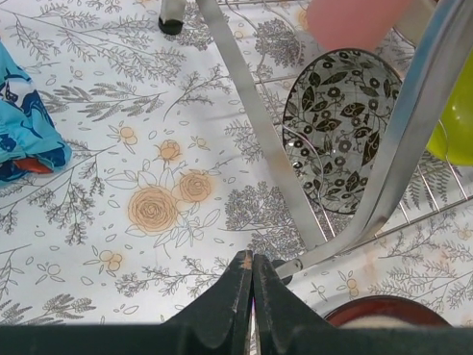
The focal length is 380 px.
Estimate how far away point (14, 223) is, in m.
0.27
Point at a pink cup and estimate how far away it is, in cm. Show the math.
Location: (350, 14)
Endpoints: (307, 16), (401, 16)
Apparent size = 401 - 307 = 94 px
Actual size ~ 8.4 cm
Distance from the camera = focal length * actual size / apparent size = 380 * 8.4 / 94 = 34.0 cm
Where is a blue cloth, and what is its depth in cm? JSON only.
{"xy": [8, 139], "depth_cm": 24.6}
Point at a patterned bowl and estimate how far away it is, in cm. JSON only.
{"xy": [341, 101], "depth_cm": 30.9}
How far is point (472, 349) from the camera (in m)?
0.03
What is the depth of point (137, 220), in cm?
30.2
